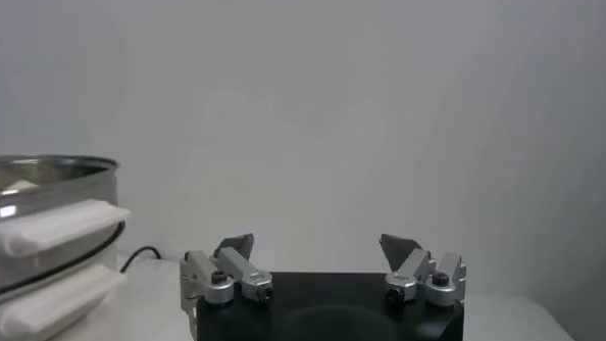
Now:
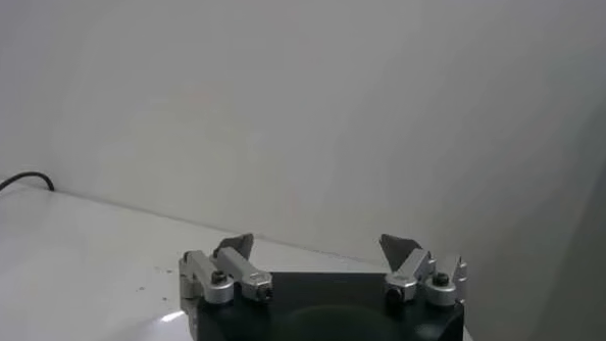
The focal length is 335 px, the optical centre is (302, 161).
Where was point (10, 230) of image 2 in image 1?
[141, 304]
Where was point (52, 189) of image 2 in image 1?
[159, 258]
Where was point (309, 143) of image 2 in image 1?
[382, 183]
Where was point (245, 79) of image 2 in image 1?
[311, 134]
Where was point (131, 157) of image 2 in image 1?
[221, 221]
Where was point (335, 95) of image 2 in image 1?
[399, 134]
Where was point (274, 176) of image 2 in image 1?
[354, 219]
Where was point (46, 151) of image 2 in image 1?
[150, 226]
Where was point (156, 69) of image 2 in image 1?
[231, 140]
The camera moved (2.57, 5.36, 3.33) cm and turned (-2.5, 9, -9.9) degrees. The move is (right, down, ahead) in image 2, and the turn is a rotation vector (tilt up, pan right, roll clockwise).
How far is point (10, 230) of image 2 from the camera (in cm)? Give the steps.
Match in image 1: (141, 304)
Lens distortion: small
Without the rotation = (141, 304) rotated by (2.5, -9, 9.9) degrees = (50, 264)
Shift in x = 50 − 10 = 40 px
Pixels from centre = 50 − 302 = -252 px
Depth = (focal length × move right − pixels from centre × move ahead) ÷ shift = (335 × 2.57 − (-252) × 3.33) ÷ 40 = (860.95 − (-839.16)) ÷ 40 = 1700.11 ÷ 40 = 42.5 cm
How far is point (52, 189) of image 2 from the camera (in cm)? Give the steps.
Match in image 1: (159, 258)
Lens distortion: small
Without the rotation = (159, 258) rotated by (2.5, -9, 9.9) degrees = (79, 218)
Shift in y = 218 − 189 = 29 px
Pixels from centre = 218 − 161 = 57 px
Depth = (focal length × move down − pixels from centre × move ahead) ÷ shift = (335 × 5.36 − 57 × 3.33) ÷ 29 = (1795.6 − 189.81) ÷ 29 = 1605.79 ÷ 29 = 55.4 cm
